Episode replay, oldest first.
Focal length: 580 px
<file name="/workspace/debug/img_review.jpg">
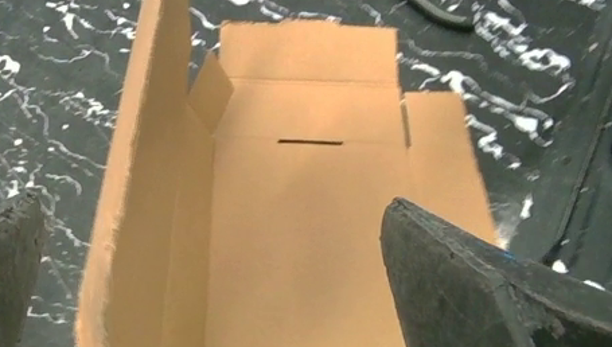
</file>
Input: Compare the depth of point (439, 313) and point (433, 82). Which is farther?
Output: point (433, 82)
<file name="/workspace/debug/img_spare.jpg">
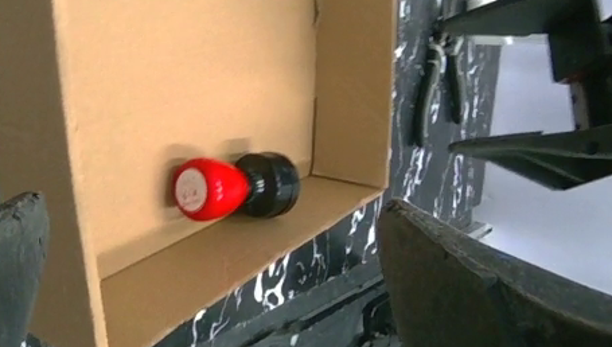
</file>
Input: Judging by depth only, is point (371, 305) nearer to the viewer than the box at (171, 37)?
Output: nope
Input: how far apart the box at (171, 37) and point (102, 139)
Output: 68 mm
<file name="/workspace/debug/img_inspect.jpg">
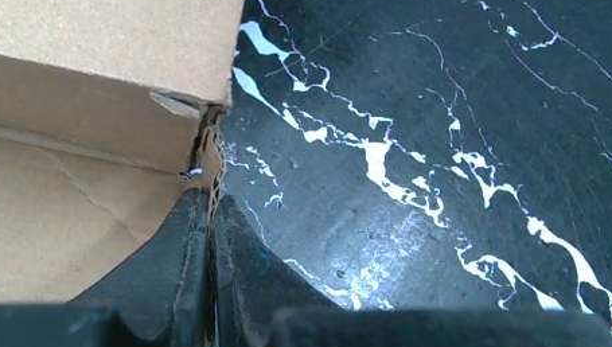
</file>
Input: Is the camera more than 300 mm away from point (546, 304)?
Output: nope
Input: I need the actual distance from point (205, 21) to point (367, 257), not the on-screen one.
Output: 95 mm
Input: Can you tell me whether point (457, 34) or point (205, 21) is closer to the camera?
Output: point (205, 21)
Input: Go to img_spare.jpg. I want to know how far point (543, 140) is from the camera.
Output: 364 mm
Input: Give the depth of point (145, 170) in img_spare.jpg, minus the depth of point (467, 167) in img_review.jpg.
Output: -250 mm
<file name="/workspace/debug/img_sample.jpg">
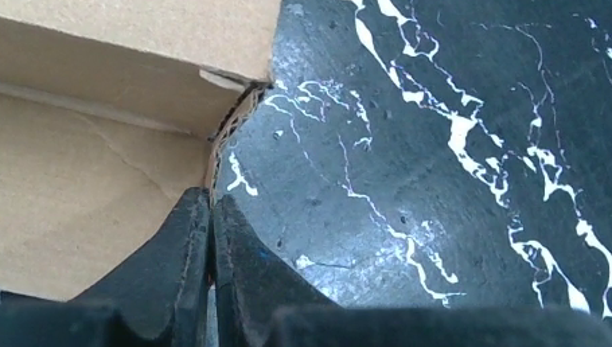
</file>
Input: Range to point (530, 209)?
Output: 220 mm
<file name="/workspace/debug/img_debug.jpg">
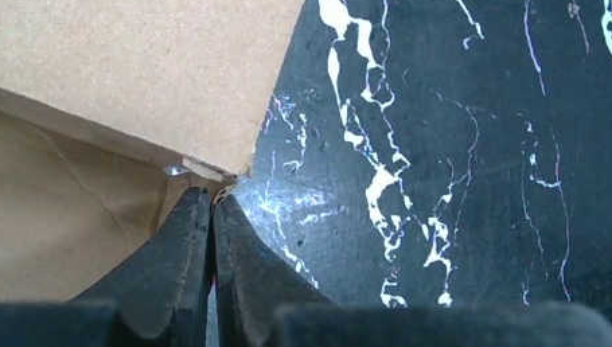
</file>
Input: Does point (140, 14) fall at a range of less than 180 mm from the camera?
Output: yep
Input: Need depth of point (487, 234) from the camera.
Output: 252 mm
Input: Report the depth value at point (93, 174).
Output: 171 mm
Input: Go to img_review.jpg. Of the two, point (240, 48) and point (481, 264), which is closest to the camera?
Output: point (481, 264)
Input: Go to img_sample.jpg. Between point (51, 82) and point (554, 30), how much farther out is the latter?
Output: 79 mm
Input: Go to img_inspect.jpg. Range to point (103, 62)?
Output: 116 mm
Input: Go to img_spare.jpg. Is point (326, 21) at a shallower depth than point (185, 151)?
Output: nope
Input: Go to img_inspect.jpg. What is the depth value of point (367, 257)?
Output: 185 mm
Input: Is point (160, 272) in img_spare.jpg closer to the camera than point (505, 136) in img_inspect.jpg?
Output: nope
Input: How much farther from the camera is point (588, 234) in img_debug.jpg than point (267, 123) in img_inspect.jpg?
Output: 89 mm
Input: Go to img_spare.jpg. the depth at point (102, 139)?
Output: 276 mm
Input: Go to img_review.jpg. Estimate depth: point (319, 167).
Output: 545 mm
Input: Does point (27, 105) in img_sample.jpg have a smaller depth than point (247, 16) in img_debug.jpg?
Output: nope
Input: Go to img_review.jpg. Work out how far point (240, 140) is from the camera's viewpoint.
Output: 551 mm
